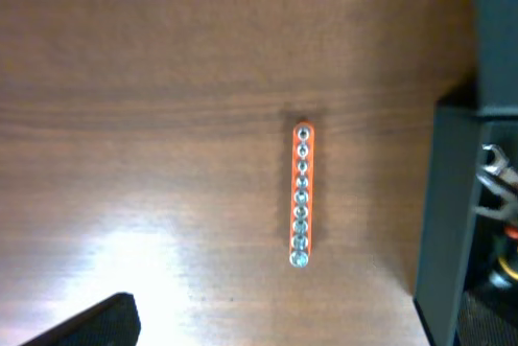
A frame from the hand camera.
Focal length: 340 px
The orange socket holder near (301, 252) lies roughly 194 mm from the fingertips.
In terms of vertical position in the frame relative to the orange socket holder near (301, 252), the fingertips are further down.
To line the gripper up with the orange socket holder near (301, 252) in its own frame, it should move 1 mm to the right and 103 mm down.
